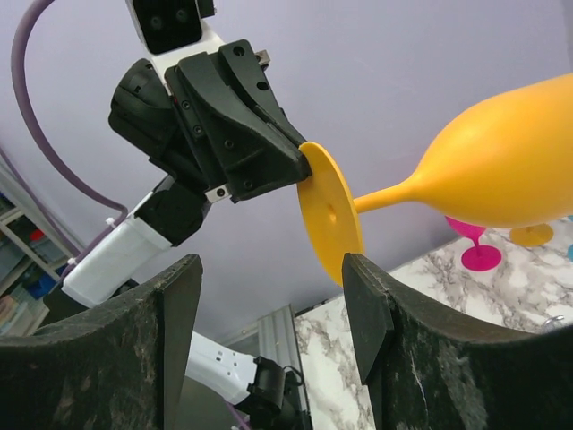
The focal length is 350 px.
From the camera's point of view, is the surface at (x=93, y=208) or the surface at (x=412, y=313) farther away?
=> The surface at (x=93, y=208)
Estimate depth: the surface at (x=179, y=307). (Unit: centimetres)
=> 11.6 cm
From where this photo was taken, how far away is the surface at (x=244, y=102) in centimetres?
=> 22.6 cm
